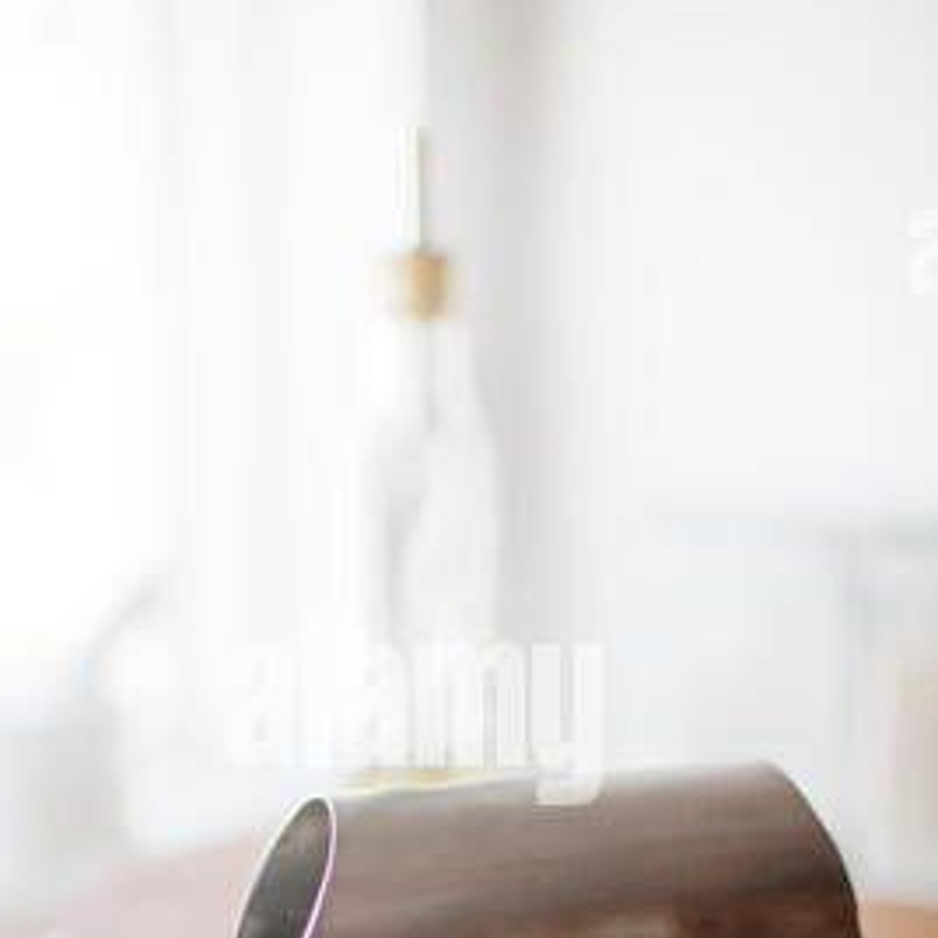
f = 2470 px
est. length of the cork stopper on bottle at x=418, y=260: 7.0cm.
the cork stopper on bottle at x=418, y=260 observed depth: 92.8cm.
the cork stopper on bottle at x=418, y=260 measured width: 2.4cm.
